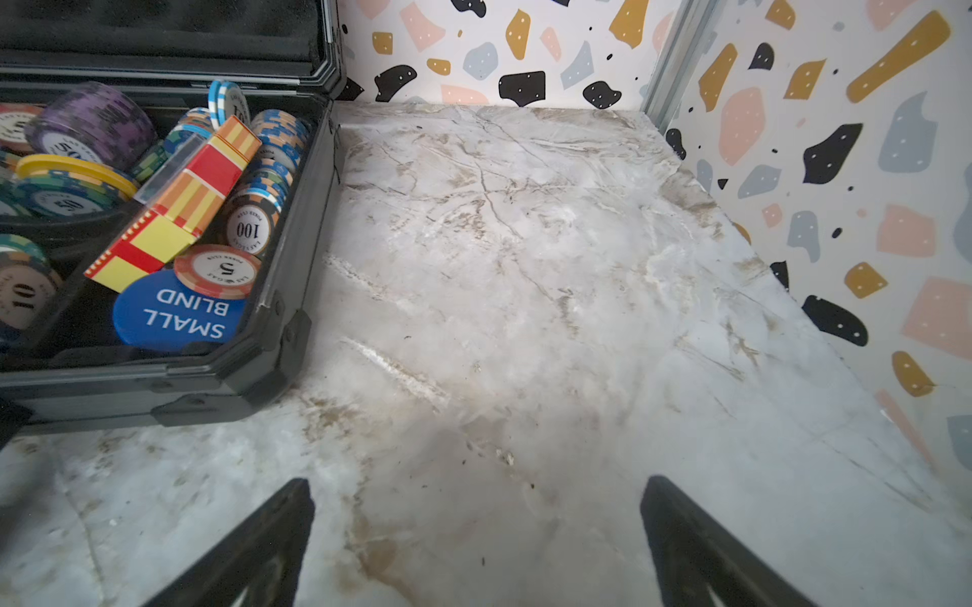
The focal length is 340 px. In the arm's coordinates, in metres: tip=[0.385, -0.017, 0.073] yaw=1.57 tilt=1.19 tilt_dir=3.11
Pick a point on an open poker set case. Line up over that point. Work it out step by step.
Open poker set case: at (246, 367)
Going straight down, the gripper lands at: (469, 536)
Error right in the picture ≈ -0.090 m
Error up in the picture ≈ 0.043 m
Picture right, in the arm's axes = (cos(yaw), sin(yaw)) = (cos(1.57), sin(1.57)) = (0.001, 1.000)
Picture up, in the arm's axes = (-sin(yaw), cos(yaw)) = (-1.000, 0.001)
Move = error right × picture right + error up × picture up = -0.090 × (0.001, 1.000) + 0.043 × (-1.000, 0.001) = (-0.043, -0.090) m
Goal = tip + move = (0.385, -0.017) + (-0.043, -0.090) = (0.342, -0.107) m
Length of the move = √((-0.043)² + (-0.090)²) = 0.100 m
Lined up to begin with (within 0.02 m)? 0.100 ≥ 0.02, so no
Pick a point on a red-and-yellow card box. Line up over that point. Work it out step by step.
Red-and-yellow card box: at (178, 206)
Going straight down, the gripper lands at: (469, 536)
Error right in the picture ≈ -0.140 m
Error up in the picture ≈ 0.108 m
Picture right, in the arm's axes = (cos(yaw), sin(yaw)) = (cos(1.57), sin(1.57)) = (0.001, 1.000)
Picture up, in the arm's axes = (-sin(yaw), cos(yaw)) = (-1.000, 0.001)
Move = error right × picture right + error up × picture up = -0.140 × (0.001, 1.000) + 0.108 × (-1.000, 0.001) = (-0.108, -0.140) m
Goal = tip + move = (0.385, -0.017) + (-0.108, -0.140) = (0.277, -0.157) m
Length of the move = √((-0.108)² + (-0.140)²) = 0.177 m
Lined up to begin with (within 0.02 m)? 0.177 ≥ 0.02, so no
